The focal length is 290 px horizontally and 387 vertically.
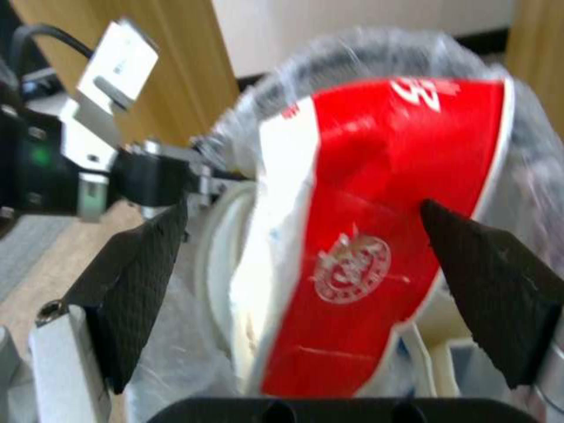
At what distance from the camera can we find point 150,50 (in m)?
0.186

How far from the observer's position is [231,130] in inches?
8.28

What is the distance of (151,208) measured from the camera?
16.4 centimetres

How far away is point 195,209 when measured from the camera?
0.620 ft

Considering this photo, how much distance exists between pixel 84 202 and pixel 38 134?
1.27 inches

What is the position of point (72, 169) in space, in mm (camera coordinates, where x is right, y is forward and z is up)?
(-111, 149, 15)

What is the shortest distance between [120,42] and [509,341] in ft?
0.728

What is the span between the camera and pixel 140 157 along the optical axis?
0.158 m

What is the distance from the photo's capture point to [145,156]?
0.517 ft

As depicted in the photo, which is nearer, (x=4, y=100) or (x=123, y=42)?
(x=4, y=100)

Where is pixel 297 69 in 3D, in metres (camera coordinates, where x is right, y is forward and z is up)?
(0.012, 0.225, 0.083)

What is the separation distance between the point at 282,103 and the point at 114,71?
11.6cm

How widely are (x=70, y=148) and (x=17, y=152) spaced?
0.069ft

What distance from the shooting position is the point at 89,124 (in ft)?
0.508

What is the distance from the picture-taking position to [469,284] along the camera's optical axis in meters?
0.094

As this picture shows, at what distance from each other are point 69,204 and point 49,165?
18 millimetres

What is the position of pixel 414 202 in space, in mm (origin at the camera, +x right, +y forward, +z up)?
(55, 117, 1)

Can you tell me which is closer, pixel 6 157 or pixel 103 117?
pixel 6 157

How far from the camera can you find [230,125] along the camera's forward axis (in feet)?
0.694
